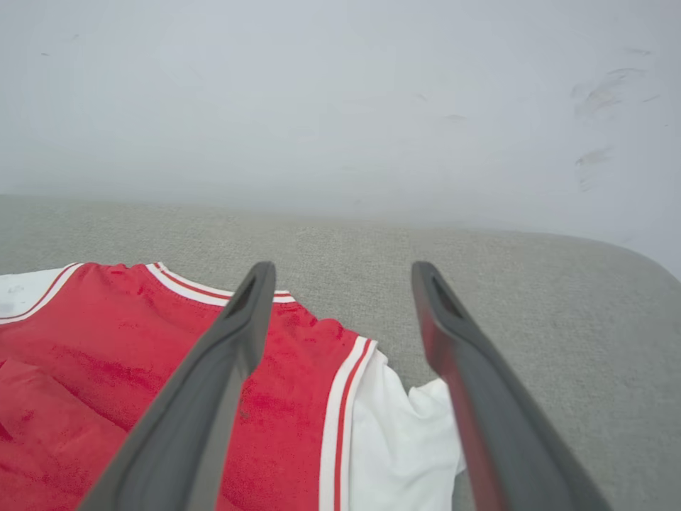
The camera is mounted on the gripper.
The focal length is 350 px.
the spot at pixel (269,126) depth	547 mm
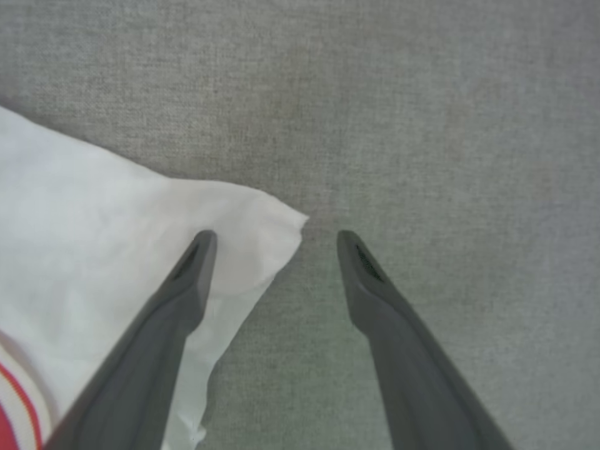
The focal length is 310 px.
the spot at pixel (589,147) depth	145 mm
